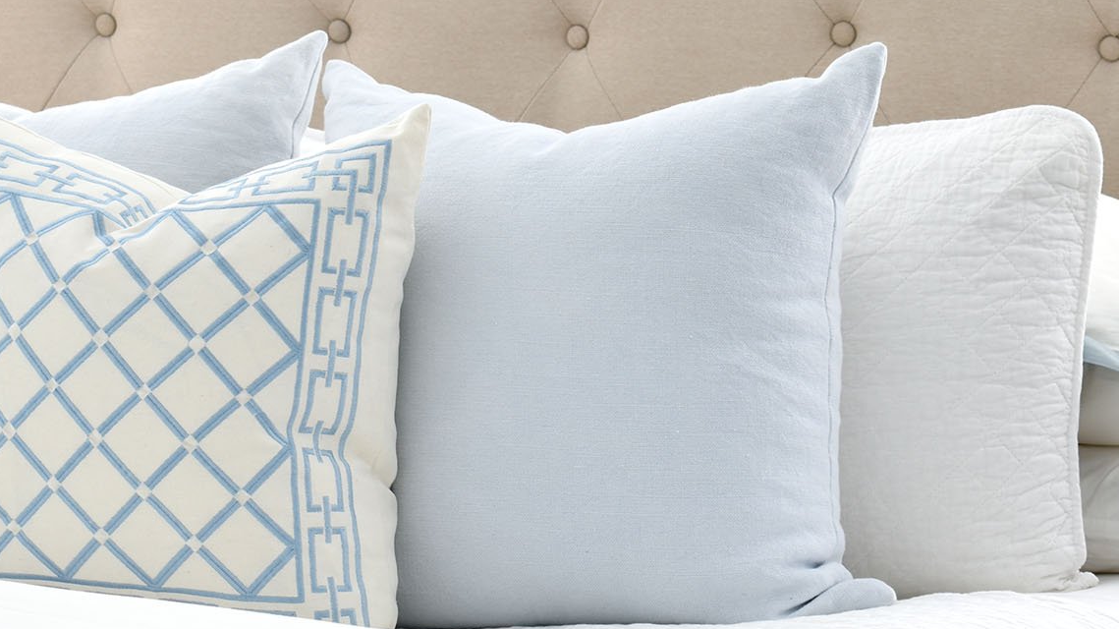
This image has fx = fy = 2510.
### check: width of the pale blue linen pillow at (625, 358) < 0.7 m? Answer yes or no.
yes

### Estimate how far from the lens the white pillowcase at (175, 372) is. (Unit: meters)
2.46 m

